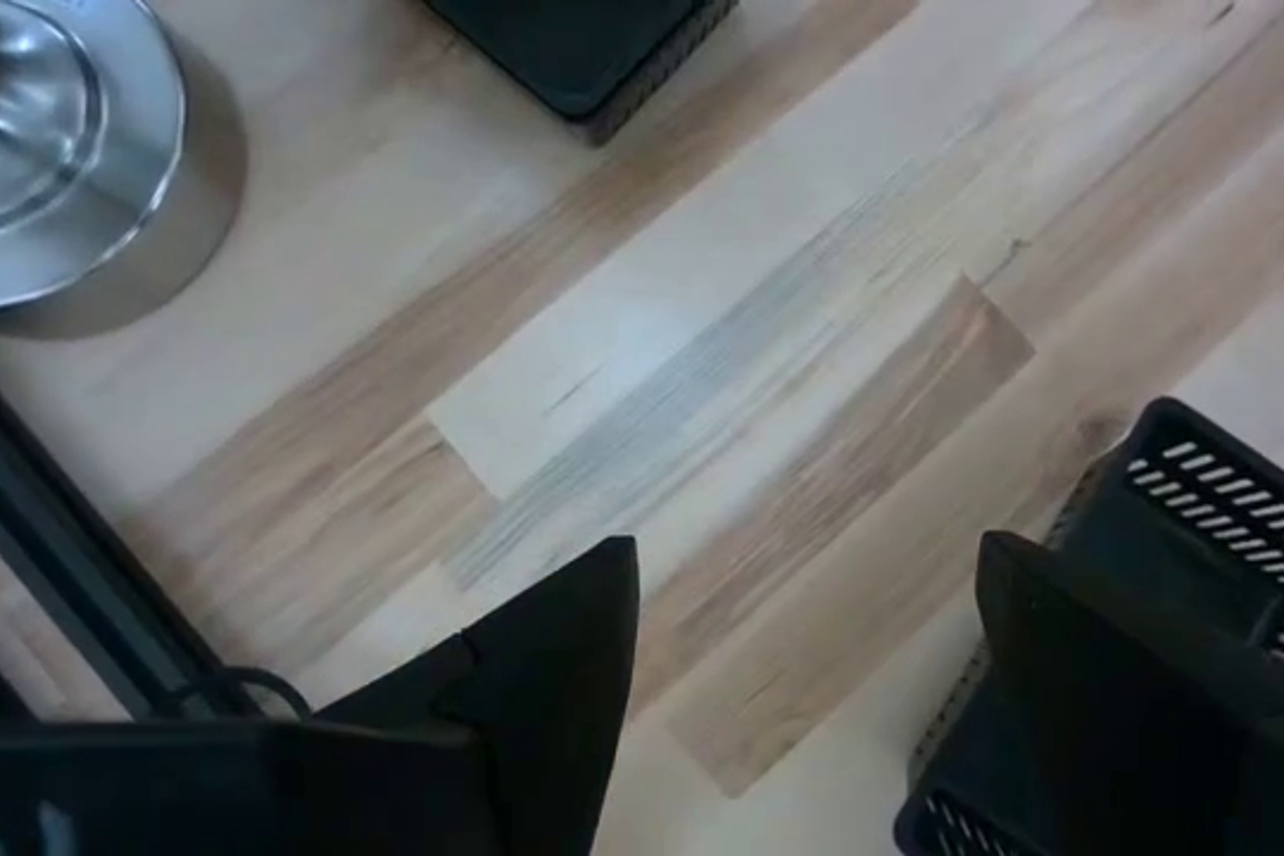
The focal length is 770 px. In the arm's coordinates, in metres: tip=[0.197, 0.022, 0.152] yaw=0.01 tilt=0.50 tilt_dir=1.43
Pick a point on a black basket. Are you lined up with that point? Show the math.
Black basket: pixel (1240, 555)
Going straight down, the gripper lands at: (730, 555)
Error right in the picture ≈ 0.186 m
Error up in the picture ≈ 0.000 m
Picture right, in the arm's axes = (cos(yaw), sin(yaw)) = (cos(0.01), sin(0.01)) = (1.000, 0.010)
Picture up, in the arm's axes = (-sin(yaw), cos(yaw)) = (-0.010, 1.000)
Move = error right × picture right + error up × picture up = 0.186 × (1.000, 0.010) + 0.000 × (-0.010, 1.000) = (0.186, 0.002) m
Target = tip + move = (0.197, 0.022) + (0.186, 0.002) = (0.383, 0.024) m
Length of the move = √(0.186² + 0.002²) = 0.186 m
Lined up (within 0.02 m)? 0.186 ≥ 0.02, so no
